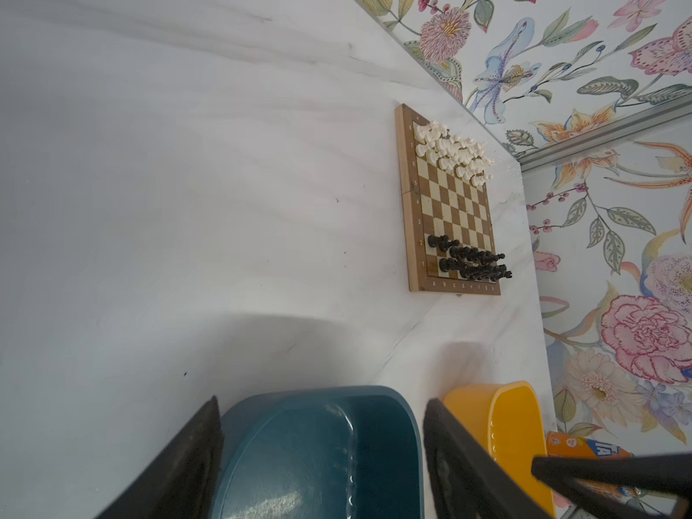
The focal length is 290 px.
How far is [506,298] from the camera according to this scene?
0.573 meters

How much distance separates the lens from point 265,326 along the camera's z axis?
0.758 feet

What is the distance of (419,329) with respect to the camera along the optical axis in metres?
0.372

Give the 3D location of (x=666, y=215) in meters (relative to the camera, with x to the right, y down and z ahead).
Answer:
(0.648, -0.084, 0.642)

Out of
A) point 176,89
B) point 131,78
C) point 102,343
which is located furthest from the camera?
point 176,89

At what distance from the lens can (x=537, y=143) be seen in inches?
30.91

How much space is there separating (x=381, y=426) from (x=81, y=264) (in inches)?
9.46

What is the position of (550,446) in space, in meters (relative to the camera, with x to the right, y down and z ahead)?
(0.363, 0.313, 0.559)

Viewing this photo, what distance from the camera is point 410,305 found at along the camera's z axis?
36.7 centimetres

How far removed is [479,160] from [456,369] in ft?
1.050

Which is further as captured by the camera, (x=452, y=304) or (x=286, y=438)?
(x=452, y=304)

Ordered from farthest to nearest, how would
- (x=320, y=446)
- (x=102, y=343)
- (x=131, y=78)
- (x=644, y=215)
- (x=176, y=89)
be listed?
(x=644, y=215)
(x=320, y=446)
(x=176, y=89)
(x=131, y=78)
(x=102, y=343)

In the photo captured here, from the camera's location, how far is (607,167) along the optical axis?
719 mm

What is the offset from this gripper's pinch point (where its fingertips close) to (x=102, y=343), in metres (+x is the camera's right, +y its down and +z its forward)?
(-0.133, -0.003, 0.065)

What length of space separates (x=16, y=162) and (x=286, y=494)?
26.5cm

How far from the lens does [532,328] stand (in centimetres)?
64.0

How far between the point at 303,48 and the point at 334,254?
212 millimetres

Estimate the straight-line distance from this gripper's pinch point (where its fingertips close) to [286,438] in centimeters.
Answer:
15.9

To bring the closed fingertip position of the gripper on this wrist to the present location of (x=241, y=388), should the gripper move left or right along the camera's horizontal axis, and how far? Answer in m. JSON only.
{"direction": "left", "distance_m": 0.070}

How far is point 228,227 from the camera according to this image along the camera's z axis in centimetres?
22.1

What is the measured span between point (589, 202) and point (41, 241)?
951 millimetres

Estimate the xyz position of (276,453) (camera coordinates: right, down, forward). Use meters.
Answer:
(-0.054, 0.137, 0.220)

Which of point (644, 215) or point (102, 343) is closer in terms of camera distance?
point (102, 343)

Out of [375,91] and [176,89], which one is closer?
[176,89]

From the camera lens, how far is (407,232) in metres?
0.379

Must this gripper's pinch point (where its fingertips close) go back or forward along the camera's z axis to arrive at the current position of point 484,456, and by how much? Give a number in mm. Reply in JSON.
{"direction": "back", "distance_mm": 21}

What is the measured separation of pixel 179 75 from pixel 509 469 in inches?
22.75
